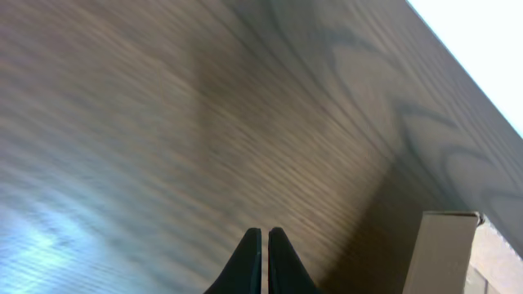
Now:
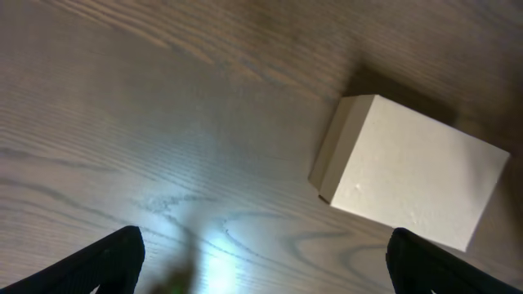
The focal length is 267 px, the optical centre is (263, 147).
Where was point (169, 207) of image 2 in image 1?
out of view
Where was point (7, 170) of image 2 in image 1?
out of view
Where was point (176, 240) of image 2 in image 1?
out of view
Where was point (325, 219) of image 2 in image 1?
out of view
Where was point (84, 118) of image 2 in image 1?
out of view
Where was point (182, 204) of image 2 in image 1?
out of view
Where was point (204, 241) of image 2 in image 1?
out of view
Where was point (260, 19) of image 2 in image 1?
[181, 175]
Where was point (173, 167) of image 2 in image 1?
out of view
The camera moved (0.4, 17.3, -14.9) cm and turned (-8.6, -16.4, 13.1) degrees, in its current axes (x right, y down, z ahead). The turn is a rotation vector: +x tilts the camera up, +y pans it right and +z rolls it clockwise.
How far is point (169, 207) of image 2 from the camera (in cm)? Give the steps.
Match in image 1: out of view, so can't triangulate
Depth by eye ≈ 38.4 cm
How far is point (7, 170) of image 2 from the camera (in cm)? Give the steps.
Match in image 1: out of view, so can't triangulate
Depth by eye ≈ 35.0 cm
